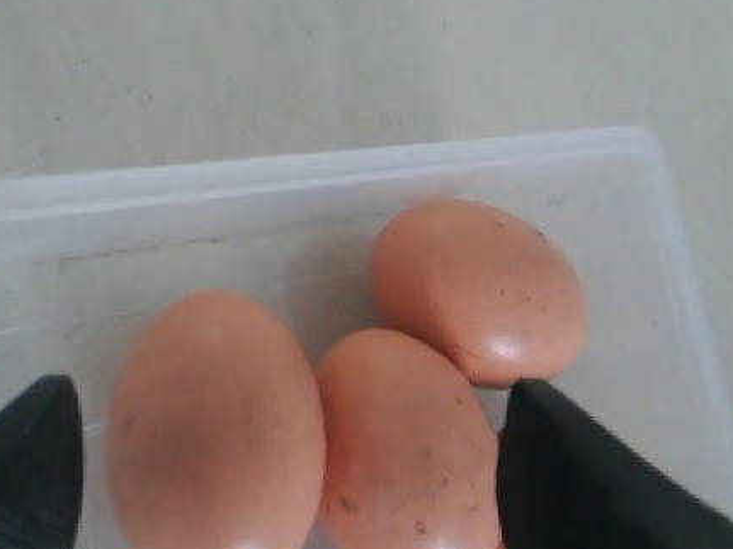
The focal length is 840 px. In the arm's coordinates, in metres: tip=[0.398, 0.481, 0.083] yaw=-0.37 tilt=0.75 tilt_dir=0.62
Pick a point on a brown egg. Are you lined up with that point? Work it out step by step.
Brown egg: pixel (215, 425)
Going straight down, the gripper lands at: (220, 431)
Error right in the image ≈ 0.000 m
Error up in the image ≈ 0.001 m
Image right, in the arm's axes = (cos(yaw), sin(yaw)) = (cos(-0.37), sin(-0.37)) = (0.932, -0.362)
Image up, in the arm's axes = (-sin(yaw), cos(yaw)) = (0.362, 0.932)
Move = error right * image right + error up * image up = 0.000 * (0.932, -0.362) + 0.001 * (0.362, 0.932) = (0.000, 0.001) m
New position = tip + move = (0.398, 0.481) + (0.000, 0.001) = (0.398, 0.482) m
Distance to move = sqrt(0.000^2 + 0.001^2) = 0.001 m
Lined up (within 0.02 m)? 0.001 < 0.02, so yes
